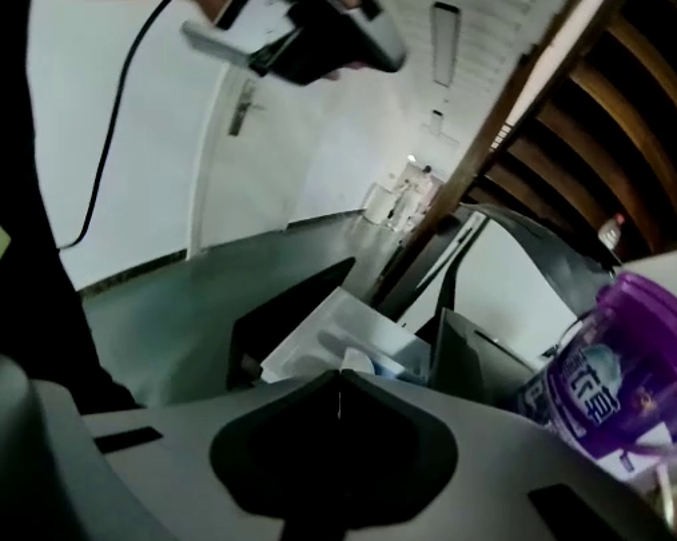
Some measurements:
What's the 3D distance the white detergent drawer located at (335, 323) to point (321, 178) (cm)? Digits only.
225
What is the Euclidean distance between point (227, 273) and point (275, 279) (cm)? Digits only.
36
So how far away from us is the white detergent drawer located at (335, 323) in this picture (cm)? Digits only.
24
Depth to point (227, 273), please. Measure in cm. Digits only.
133
